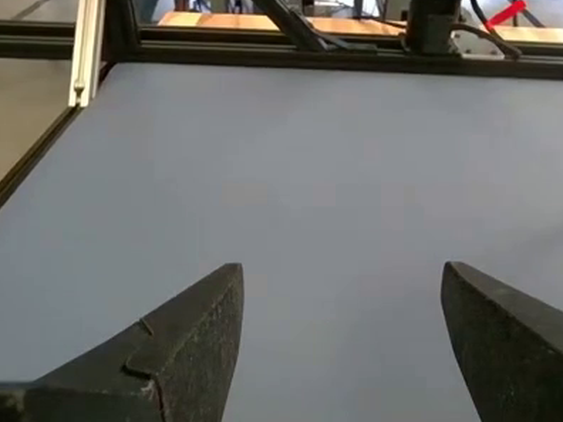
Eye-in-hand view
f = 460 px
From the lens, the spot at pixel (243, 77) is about fifty-three centimetres away.
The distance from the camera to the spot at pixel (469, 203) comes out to thirty-five centimetres.
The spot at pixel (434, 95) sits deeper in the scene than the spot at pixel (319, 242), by seventeen centimetres.
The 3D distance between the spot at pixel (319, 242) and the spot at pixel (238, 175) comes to ten centimetres.
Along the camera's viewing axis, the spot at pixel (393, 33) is fifty-eight centimetres out.
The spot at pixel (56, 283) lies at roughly twenty-nine centimetres from the camera.
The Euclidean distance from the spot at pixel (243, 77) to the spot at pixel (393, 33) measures twenty-one centimetres.
